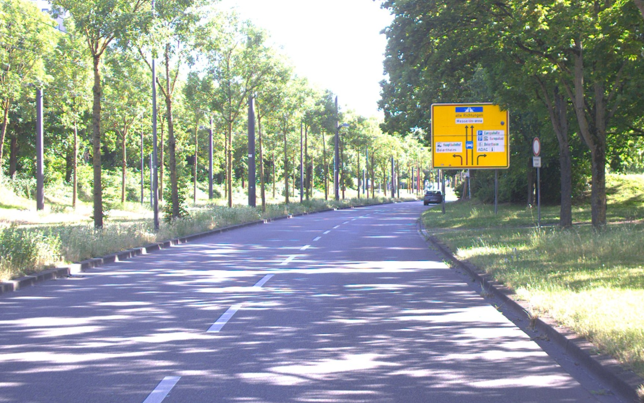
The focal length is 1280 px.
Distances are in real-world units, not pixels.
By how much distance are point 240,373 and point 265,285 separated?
917 cm

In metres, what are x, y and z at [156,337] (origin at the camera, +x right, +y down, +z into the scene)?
(-1.64, 1.34, 12.69)

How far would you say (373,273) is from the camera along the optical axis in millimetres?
22257

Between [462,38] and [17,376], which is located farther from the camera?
[462,38]

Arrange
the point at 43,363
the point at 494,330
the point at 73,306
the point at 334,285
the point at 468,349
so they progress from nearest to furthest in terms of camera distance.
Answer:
the point at 43,363 < the point at 468,349 < the point at 494,330 < the point at 73,306 < the point at 334,285

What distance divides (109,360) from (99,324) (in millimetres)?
2877

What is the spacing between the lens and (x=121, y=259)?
24.8m

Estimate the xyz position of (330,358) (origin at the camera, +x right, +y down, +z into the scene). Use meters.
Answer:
(0.08, 1.35, 11.15)

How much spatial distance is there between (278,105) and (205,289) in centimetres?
4558

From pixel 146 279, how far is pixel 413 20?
11.8m

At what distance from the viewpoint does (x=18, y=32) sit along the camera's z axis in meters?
51.1

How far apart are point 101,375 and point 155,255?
17113mm

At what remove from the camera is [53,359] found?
11026mm

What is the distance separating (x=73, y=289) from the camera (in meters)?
18.4

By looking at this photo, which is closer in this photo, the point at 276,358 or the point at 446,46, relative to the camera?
the point at 276,358

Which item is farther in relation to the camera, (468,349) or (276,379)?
(468,349)

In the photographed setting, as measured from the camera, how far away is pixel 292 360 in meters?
11.2

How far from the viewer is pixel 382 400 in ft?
30.0

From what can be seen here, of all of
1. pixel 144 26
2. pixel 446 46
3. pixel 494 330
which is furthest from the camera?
pixel 446 46

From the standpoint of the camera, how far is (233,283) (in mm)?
19590

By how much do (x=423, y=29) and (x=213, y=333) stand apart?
18.8 m

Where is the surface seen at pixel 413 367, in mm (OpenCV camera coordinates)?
(765, 1386, 10767)

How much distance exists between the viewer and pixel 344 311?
1538 cm
